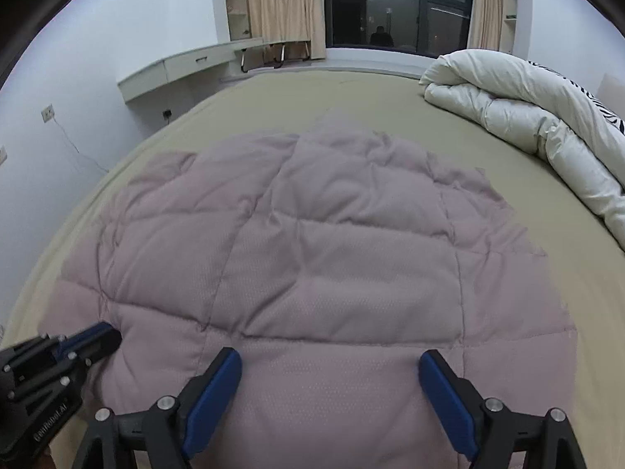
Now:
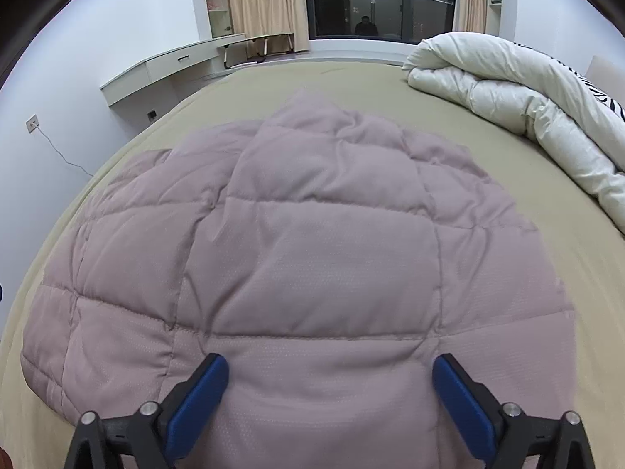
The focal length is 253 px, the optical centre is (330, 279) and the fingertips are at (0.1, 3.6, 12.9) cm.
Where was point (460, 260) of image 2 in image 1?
[477, 281]
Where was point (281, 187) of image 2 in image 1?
[321, 209]
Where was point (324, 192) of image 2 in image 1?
[359, 216]
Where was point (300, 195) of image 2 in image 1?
[338, 218]
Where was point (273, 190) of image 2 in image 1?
[314, 210]
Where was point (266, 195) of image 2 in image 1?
[307, 215]
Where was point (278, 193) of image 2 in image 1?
[317, 214]
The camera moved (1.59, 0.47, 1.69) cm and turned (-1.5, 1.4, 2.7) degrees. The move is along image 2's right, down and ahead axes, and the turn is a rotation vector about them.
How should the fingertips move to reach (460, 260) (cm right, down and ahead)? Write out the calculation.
Same point in image 1: (477, 281)
Lens distortion: too large to triangulate
Depth ≈ 13.0 cm
Right of the camera ≈ 7.4 cm
Down from the camera ≈ -1.0 cm
From the fingertips = (right, down, depth) − fingertips = (7.4, -1.0, 13.0) − (0.1, 3.6, 12.9) = (7.3, -4.6, 0.1) cm
Between the fingers? no
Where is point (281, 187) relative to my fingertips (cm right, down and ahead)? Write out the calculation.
Same point in image 1: (321, 209)
Lens distortion: small
With the camera's turn undone = (321, 209) rotated by (1.5, -1.4, -2.7) degrees = (311, 202)
Shift in x = 311 − 281 = 30 px
Pixels from centre = 311 − 330 = -19 px
Depth = (focal length × move right − pixels from centre × move ahead) ÷ shift = (253 × 1.59 − (-19) × 1.69) ÷ 30 = (402.27 − (-32.11)) ÷ 30 = 434.38 ÷ 30 = 14.5 cm
Right of the camera ≈ -3.0 cm
Down from the camera ≈ -5.6 cm
From the fingertips = (right, down, depth) − fingertips = (-3.0, -5.6, 14.5) − (0.1, 3.6, 12.9) = (-3.1, -9.2, 1.6) cm
Between the fingers? no
